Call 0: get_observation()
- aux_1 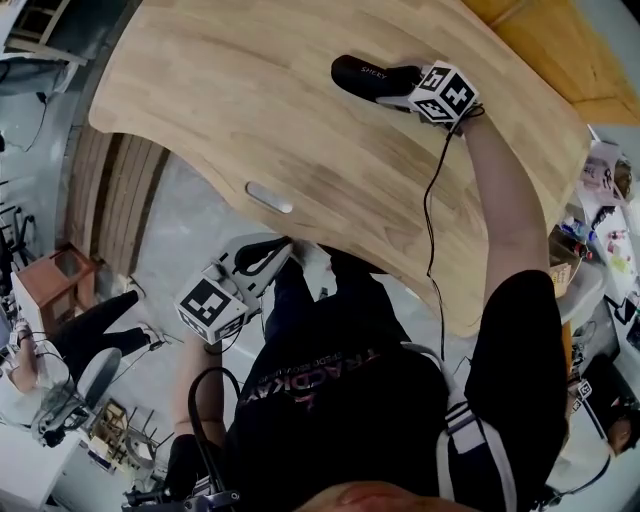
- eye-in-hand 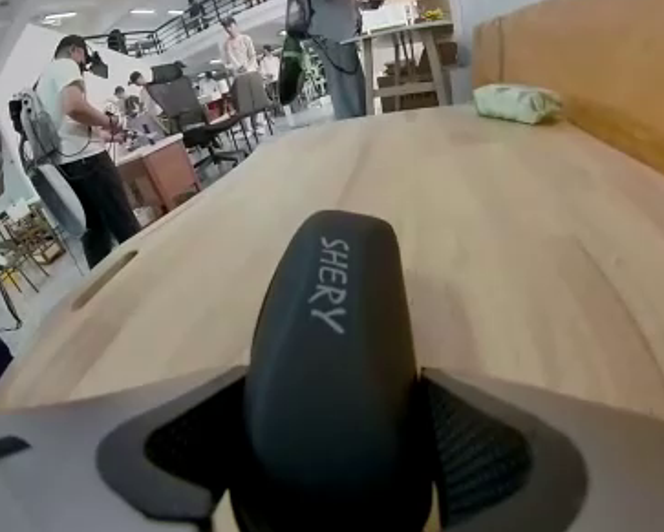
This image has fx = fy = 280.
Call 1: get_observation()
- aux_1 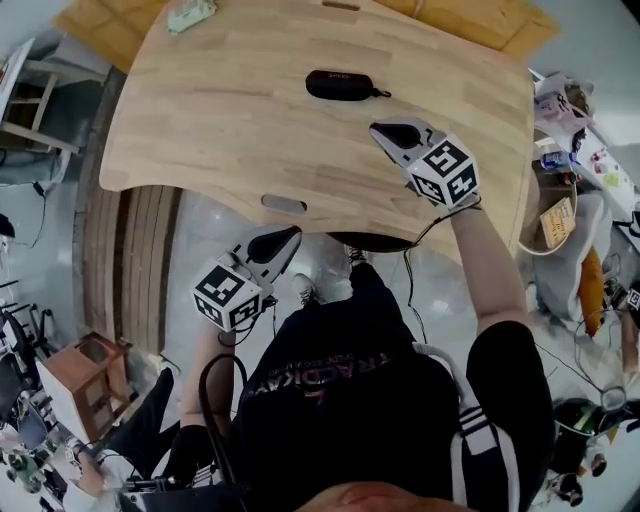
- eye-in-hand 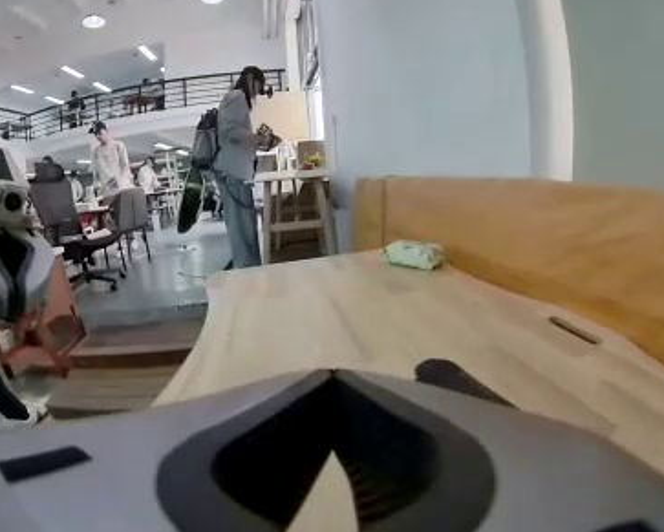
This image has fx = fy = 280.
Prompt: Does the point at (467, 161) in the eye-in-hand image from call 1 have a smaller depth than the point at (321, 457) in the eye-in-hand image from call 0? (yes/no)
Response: no

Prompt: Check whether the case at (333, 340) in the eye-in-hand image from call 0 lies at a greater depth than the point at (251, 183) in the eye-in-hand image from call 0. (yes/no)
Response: no

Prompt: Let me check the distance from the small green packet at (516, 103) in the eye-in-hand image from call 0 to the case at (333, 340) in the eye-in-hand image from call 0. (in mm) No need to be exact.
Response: around 558 mm

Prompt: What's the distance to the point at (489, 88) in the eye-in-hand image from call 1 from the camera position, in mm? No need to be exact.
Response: around 593 mm

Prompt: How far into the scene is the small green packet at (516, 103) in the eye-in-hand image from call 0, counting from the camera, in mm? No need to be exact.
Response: around 398 mm

